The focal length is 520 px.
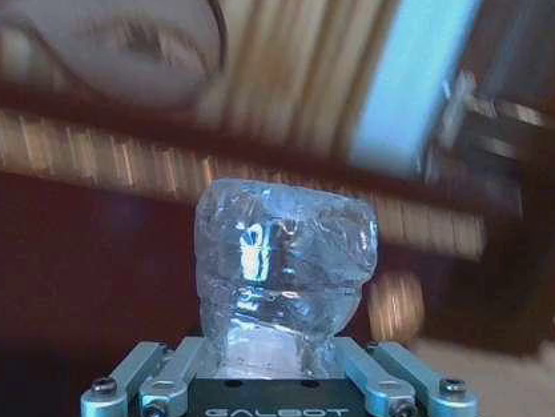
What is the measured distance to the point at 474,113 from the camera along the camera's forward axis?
67.85 inches

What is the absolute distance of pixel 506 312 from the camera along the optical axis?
6.596 feet

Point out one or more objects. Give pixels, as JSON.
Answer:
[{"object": "clear plastic bottle", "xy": [282, 277]}]

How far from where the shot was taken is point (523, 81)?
1706 mm

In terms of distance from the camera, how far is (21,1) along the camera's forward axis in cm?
138.6

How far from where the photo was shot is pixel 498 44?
5.521 feet

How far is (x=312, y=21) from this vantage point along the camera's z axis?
2.121 m

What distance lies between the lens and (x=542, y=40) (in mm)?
1675

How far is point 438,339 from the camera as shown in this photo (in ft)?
6.479
